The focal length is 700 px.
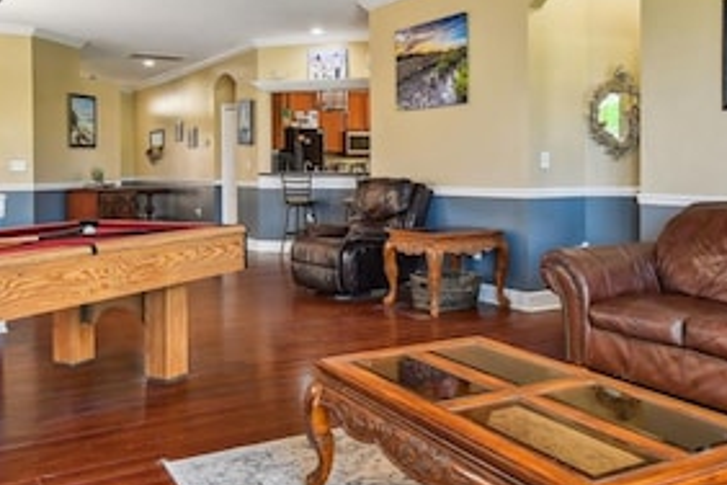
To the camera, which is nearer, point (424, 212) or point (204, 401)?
point (204, 401)

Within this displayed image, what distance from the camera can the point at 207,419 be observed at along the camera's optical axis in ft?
10.7

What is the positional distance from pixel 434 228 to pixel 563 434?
4673 millimetres

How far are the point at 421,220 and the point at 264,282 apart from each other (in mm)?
1763

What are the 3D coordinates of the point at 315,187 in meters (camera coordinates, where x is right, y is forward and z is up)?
(-0.64, 8.99, 0.75)

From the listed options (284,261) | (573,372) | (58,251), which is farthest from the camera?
(284,261)

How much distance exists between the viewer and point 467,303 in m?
5.72

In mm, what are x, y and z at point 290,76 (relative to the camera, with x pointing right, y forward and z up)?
(-1005, 9136, 2256)

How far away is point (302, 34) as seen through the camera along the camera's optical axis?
8817mm

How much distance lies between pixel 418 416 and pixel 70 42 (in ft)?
27.6

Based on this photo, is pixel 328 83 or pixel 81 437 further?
pixel 328 83

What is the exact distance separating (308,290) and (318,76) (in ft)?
12.5

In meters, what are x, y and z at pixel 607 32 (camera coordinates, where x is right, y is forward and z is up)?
(1.99, 5.71, 1.75)

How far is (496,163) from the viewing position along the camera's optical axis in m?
5.74

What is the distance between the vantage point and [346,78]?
9059mm

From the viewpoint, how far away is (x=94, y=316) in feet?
13.7

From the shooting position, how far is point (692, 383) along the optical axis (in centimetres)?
331

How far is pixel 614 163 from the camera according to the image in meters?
5.80

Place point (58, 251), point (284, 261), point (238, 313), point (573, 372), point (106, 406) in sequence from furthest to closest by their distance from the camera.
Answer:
point (284, 261) > point (238, 313) > point (106, 406) > point (58, 251) > point (573, 372)

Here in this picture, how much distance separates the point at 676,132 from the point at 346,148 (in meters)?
6.95

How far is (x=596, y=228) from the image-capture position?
5767 millimetres

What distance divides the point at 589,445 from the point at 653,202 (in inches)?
126

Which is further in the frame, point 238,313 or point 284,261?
point 284,261
